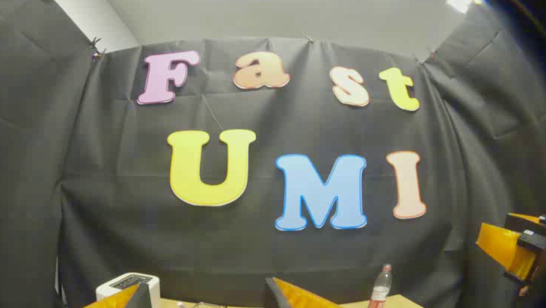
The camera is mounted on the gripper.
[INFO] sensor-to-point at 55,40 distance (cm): 68
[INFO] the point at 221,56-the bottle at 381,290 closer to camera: bottle at 381,290
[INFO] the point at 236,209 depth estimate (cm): 87
